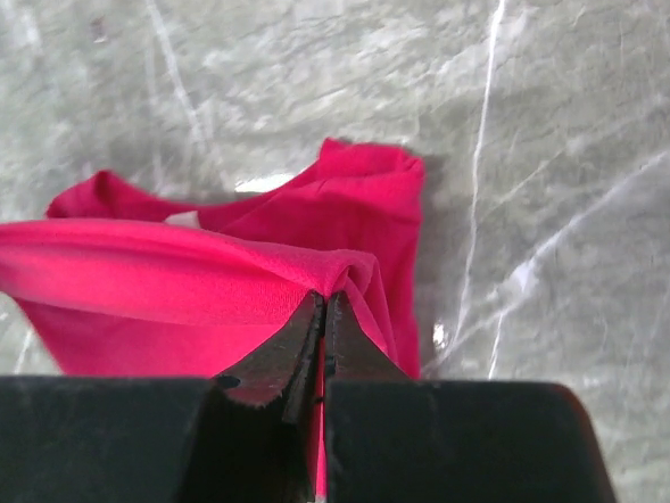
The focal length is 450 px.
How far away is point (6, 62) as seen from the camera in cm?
31.7

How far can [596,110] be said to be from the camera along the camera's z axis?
193 millimetres

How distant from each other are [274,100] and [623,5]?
0.169 metres

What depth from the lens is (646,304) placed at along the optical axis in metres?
0.201

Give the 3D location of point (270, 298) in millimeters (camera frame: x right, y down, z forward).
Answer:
(-25, 18, 177)

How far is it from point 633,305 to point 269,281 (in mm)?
167

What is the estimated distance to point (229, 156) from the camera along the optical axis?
266 mm

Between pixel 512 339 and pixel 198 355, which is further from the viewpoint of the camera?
pixel 198 355

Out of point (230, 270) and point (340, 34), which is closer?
point (230, 270)

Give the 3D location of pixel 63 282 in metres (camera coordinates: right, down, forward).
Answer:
(-0.133, 0.015, 0.221)

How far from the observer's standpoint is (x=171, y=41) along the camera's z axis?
265 mm

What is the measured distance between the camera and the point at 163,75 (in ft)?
0.890

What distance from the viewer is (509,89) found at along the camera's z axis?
204 mm

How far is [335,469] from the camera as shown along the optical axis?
0.099 ft

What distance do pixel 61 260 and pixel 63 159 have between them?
0.135 meters

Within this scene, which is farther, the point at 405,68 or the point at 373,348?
the point at 405,68

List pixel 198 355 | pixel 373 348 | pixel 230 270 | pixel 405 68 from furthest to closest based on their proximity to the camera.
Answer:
pixel 198 355, pixel 405 68, pixel 230 270, pixel 373 348

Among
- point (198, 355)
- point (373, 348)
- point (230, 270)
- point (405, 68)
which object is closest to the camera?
point (373, 348)

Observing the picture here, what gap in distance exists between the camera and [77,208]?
0.302m

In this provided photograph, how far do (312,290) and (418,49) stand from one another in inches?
5.54

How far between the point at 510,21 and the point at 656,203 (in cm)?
10.4

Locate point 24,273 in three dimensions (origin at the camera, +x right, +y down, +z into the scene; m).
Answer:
(-0.159, 0.011, 0.231)

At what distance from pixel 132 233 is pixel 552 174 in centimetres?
19.4
